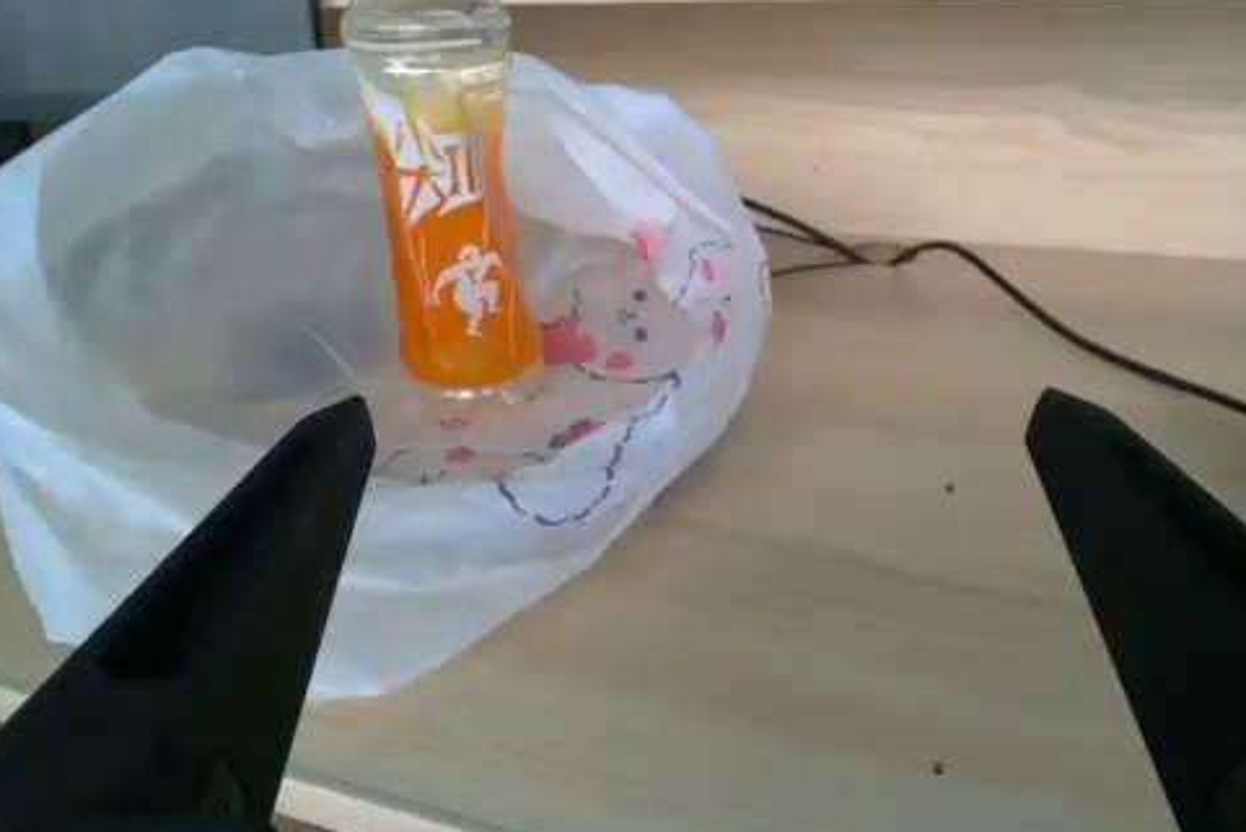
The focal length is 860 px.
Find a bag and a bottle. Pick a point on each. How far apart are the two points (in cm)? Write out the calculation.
Bag: pixel (156, 288), depth ≈ 34.3 cm
Bottle: pixel (426, 37), depth ≈ 32.6 cm
Offset in the image plane ≈ 14.7 cm
Depth offset = 34.3 − 32.6 = 1.7 cm
Distance = √(offset in the image plane² + depth offset²) = √(14.7² + 1.7²) = 14.8 cm
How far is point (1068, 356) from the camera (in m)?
0.442
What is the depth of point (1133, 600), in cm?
10.0
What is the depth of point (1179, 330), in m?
0.465
